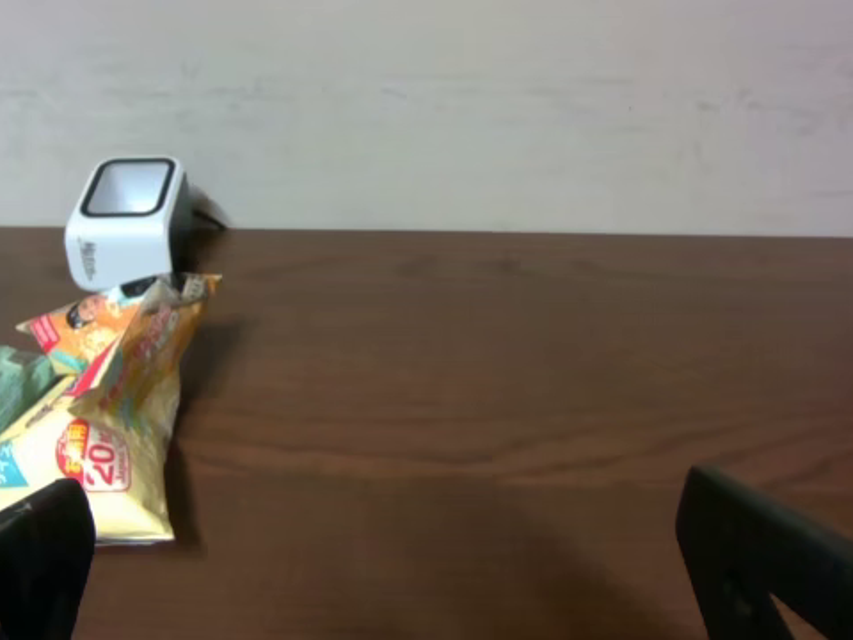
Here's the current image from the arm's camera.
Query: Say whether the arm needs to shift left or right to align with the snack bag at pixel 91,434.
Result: left
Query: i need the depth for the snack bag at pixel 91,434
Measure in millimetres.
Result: 263
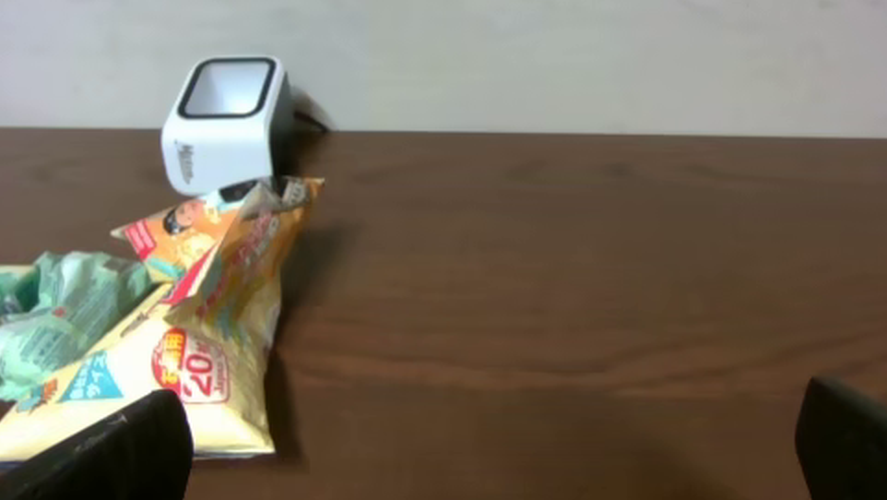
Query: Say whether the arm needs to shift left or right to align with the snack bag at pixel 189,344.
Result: left
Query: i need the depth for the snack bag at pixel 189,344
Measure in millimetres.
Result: 263
